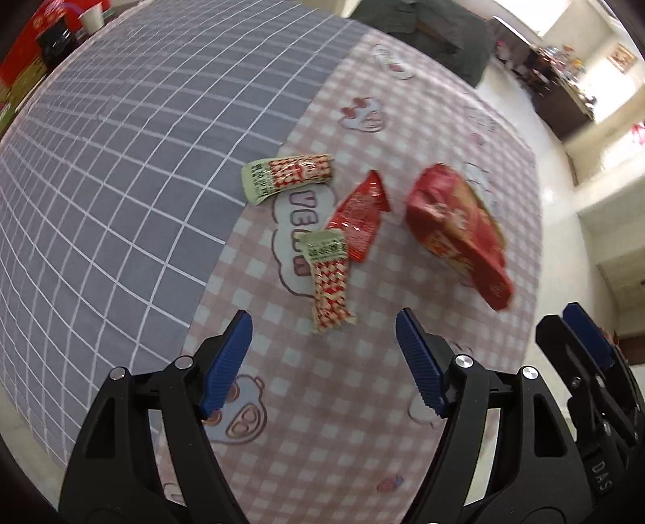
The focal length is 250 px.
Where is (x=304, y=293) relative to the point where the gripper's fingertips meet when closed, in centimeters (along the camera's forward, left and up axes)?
(4.5, 1.4, 0.3)

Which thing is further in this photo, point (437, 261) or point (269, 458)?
point (437, 261)

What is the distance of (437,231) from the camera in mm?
159

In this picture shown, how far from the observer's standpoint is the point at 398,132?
0.773 feet

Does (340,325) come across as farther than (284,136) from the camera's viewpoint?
No

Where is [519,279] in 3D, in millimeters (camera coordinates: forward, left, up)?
(222, -228, -35)

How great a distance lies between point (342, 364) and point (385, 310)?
0.172 ft

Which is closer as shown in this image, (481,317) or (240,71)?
(481,317)

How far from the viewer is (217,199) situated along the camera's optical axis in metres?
0.179

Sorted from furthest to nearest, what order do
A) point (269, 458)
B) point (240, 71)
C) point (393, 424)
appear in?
point (240, 71), point (393, 424), point (269, 458)

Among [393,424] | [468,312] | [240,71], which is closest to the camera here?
[393,424]

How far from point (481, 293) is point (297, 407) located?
167 millimetres

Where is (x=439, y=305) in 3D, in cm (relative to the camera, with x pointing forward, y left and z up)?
(19.3, -9.9, -4.8)

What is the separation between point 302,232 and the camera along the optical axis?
0.187m

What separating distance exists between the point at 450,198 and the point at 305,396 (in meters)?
0.177

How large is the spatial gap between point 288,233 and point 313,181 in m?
0.046

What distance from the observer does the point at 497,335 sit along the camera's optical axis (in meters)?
0.198

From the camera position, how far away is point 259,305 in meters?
0.166

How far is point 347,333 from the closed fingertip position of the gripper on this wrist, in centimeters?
5.3

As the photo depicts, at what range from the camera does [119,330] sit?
13.6cm

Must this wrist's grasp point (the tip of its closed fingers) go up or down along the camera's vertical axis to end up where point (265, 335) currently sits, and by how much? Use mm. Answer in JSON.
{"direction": "down", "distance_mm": 25}

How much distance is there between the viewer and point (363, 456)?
0.482ft

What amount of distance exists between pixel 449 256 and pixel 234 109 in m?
0.233

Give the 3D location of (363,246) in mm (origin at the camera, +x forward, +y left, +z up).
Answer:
(186, -30, 2)

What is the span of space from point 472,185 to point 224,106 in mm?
278

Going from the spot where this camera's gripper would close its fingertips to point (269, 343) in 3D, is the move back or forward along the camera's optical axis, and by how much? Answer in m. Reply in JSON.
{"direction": "forward", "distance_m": 0.030}

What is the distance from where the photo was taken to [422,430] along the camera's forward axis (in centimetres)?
16.0
